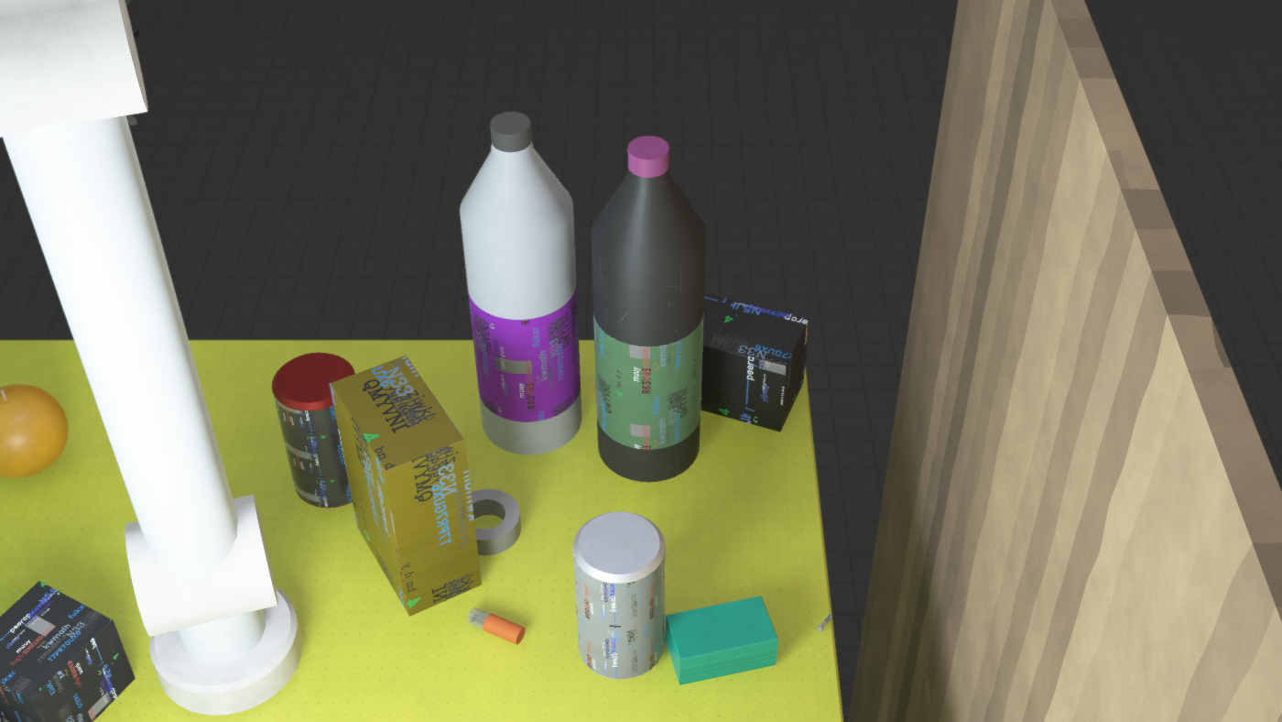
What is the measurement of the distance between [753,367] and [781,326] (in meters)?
0.049

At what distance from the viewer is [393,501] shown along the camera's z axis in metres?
1.115

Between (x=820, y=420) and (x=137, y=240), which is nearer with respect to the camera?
(x=137, y=240)

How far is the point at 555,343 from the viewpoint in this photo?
1.256 metres

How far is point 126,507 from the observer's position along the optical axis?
1290 mm

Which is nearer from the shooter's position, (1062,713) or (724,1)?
(1062,713)

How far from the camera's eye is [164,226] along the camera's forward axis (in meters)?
2.790

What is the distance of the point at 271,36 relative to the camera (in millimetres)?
3265

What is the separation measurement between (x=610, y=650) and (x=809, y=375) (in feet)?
4.626

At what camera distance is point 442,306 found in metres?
2.626

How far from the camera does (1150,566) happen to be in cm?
74.6

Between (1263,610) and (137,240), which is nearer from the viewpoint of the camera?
(1263,610)

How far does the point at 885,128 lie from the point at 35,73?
2.400 metres

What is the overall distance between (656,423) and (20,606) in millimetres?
499

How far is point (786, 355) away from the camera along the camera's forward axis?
1306 millimetres

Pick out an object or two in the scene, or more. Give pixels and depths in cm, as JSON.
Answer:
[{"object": "box", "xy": [408, 483], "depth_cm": 111.2}]

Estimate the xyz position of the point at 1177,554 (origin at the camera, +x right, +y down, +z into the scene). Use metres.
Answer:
(0.245, 0.089, 0.708)

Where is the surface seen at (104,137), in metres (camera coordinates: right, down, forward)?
(-0.280, -0.117, 0.810)
